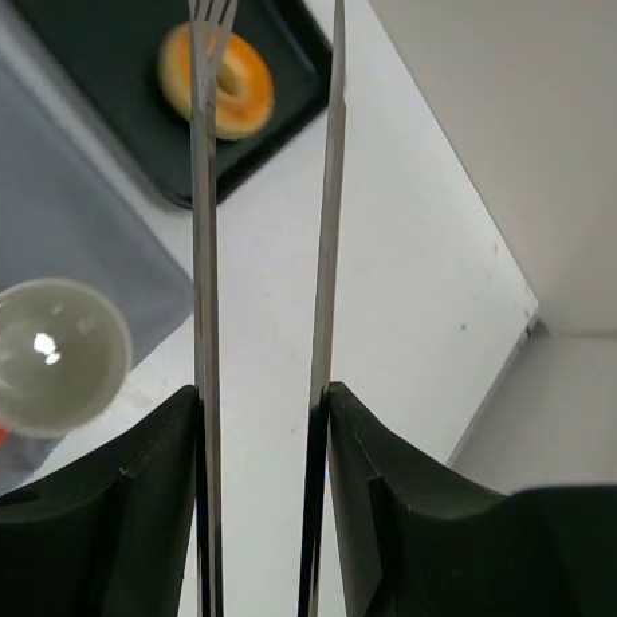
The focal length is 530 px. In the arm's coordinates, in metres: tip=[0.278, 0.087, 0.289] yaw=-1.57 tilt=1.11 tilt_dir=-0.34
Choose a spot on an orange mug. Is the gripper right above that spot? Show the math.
Orange mug: at (46, 354)
Where the gripper would land: (97, 395)
Error right in the picture: about -0.024 m
Error up in the picture: about 0.023 m
Picture right, in the arm's axes = (cos(yaw), sin(yaw)) = (cos(-1.57), sin(-1.57)) = (0.001, -1.000)
Picture up, in the arm's axes = (-sin(yaw), cos(yaw)) = (1.000, 0.001)
Move = error right * picture right + error up * picture up = -0.024 * (0.001, -1.000) + 0.023 * (1.000, 0.001) = (0.023, 0.024) m
Goal = tip + move = (0.278, 0.087) + (0.023, 0.024) = (0.301, 0.111) m
Length of the move = sqrt(0.023^2 + 0.024^2) = 0.033 m
Lined up (within 0.02 m)? 0.033 >= 0.02, so no
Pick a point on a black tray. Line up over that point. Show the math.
Black tray: at (106, 40)
Where the gripper would land: (97, 395)
Error right in the picture: about 0.017 m
Error up in the picture: about 0.269 m
Picture right, in the arm's axes = (cos(yaw), sin(yaw)) = (cos(-1.57), sin(-1.57)) = (0.001, -1.000)
Picture up, in the arm's axes = (-sin(yaw), cos(yaw)) = (1.000, 0.001)
Move = error right * picture right + error up * picture up = 0.017 * (0.001, -1.000) + 0.269 * (1.000, 0.001) = (0.269, -0.017) m
Goal = tip + move = (0.278, 0.087) + (0.269, -0.017) = (0.547, 0.070) m
Length of the move = sqrt(0.269^2 + (-0.017)^2) = 0.270 m
Already lined up (within 0.02 m)? 0.270 >= 0.02, so no
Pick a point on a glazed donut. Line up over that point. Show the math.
Glazed donut: at (246, 90)
Where the gripper would land: (97, 395)
Error right in the picture: about 0.119 m
Error up in the picture: about 0.243 m
Picture right, in the arm's axes = (cos(yaw), sin(yaw)) = (cos(-1.57), sin(-1.57)) = (0.001, -1.000)
Picture up, in the arm's axes = (-sin(yaw), cos(yaw)) = (1.000, 0.001)
Move = error right * picture right + error up * picture up = 0.119 * (0.001, -1.000) + 0.243 * (1.000, 0.001) = (0.243, -0.119) m
Goal = tip + move = (0.278, 0.087) + (0.243, -0.119) = (0.521, -0.032) m
Length of the move = sqrt(0.243^2 + (-0.119)^2) = 0.271 m
Already lined up (within 0.02 m)? 0.271 >= 0.02, so no
